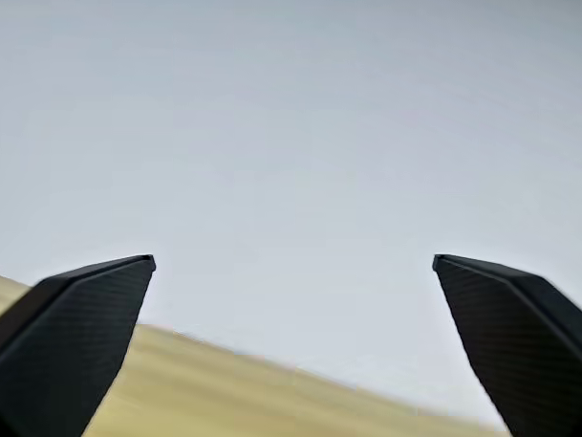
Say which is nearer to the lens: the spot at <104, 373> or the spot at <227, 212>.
The spot at <104, 373>.
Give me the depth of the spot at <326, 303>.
Approx. 0.624 m.
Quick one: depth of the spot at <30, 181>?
Approx. 0.709 m.
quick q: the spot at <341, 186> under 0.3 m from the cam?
No.
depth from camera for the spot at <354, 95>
Approx. 0.663 m.
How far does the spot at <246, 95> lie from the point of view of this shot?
Approx. 0.686 m.
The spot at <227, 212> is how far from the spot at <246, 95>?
Approx. 0.273 m.
